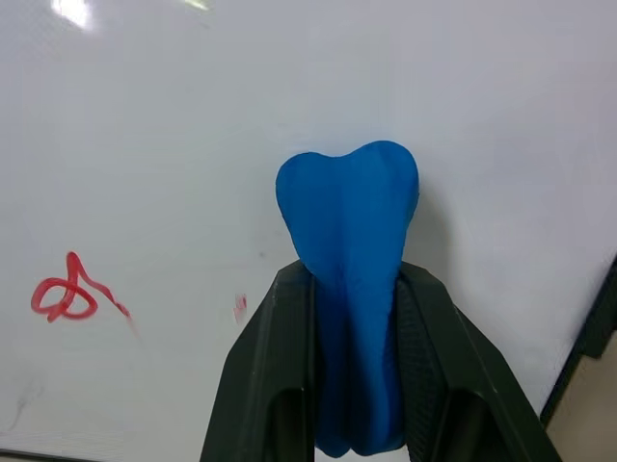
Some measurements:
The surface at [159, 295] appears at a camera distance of 126 mm.
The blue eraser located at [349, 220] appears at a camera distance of 87 mm.
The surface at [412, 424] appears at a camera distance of 70 mm.
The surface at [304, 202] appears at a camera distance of 89 mm.
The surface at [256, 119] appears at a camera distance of 100 mm.
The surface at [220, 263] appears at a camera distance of 119 mm.
